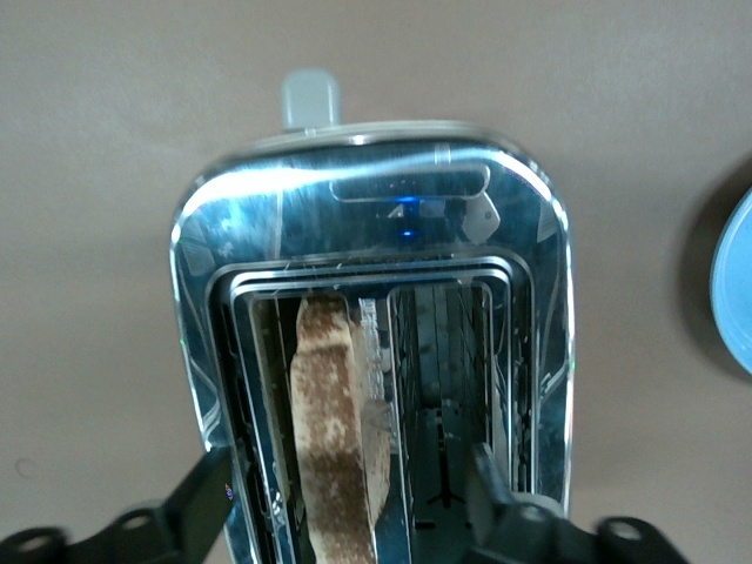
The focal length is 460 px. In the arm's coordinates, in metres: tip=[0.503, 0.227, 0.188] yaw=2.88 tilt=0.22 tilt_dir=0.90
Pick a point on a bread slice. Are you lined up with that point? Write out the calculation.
Bread slice: pixel (346, 482)
Going straight down, the gripper lands at: (351, 459)
Error right in the image ≈ 0.002 m
Error up in the image ≈ 0.011 m (measured in the arm's xy plane; from this camera angle, the point appears below the landing spot)
Image right, in the arm's axes = (cos(yaw), sin(yaw)) = (cos(2.88), sin(2.88)) = (-0.966, 0.259)
Image up, in the arm's axes = (-sin(yaw), cos(yaw)) = (-0.259, -0.966)
Move = error right × image right + error up × image up = 0.002 × (-0.966, 0.259) + 0.011 × (-0.259, -0.966) = (-0.005, -0.010) m
New position = tip + move = (0.503, 0.227) + (-0.005, -0.010) = (0.498, 0.217) m
Length of the move = √((-0.005)² + (-0.010)²) = 0.011 m
Lined up (within 0.02 m)? 0.011 < 0.02, so yes
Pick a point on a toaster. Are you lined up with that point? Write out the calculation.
Toaster: pixel (427, 223)
Going straight down, the gripper lands at: (351, 459)
Error right in the image ≈ 0.027 m
Error up in the image ≈ 0.083 m
Image right, in the arm's axes = (cos(yaw), sin(yaw)) = (cos(2.88), sin(2.88)) = (-0.966, 0.259)
Image up, in the arm's axes = (-sin(yaw), cos(yaw)) = (-0.259, -0.966)
Move = error right × image right + error up × image up = 0.027 × (-0.966, 0.259) + 0.083 × (-0.259, -0.966) = (-0.048, -0.073) m
New position = tip + move = (0.503, 0.227) + (-0.048, -0.073) = (0.455, 0.154) m
Length of the move = √((-0.048)² + (-0.073)²) = 0.087 m
Lined up (within 0.02 m)? 0.087 ≥ 0.02, so no
